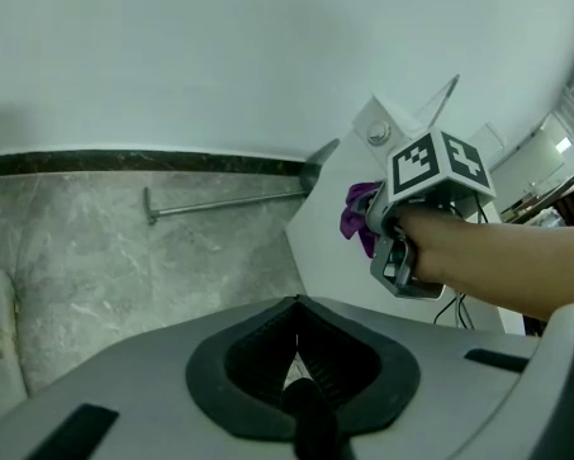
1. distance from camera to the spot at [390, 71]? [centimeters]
Approximately 48.0 centimeters.
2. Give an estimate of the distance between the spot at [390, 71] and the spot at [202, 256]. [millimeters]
Close to 877 millimeters.
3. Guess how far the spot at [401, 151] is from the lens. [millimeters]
Close to 176 millimeters.
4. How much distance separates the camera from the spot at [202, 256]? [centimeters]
Estimated at 54.2 centimeters.
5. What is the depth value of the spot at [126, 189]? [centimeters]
It's about 50.4 centimeters away.
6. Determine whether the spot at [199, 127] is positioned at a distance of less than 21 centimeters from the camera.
no
